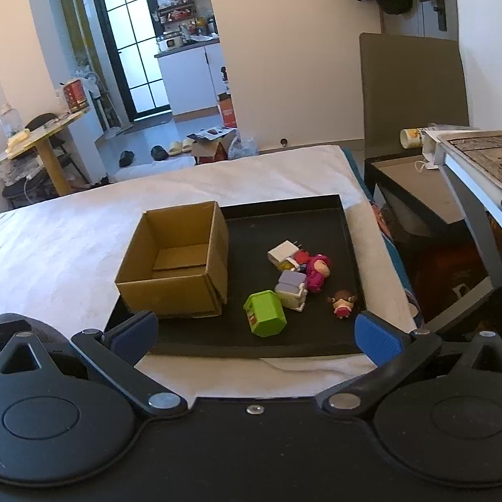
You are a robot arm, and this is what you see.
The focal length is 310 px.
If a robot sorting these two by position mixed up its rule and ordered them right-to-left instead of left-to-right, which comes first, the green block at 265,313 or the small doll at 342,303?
the small doll
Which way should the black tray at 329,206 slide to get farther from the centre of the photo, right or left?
right
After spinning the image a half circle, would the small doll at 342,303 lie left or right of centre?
left
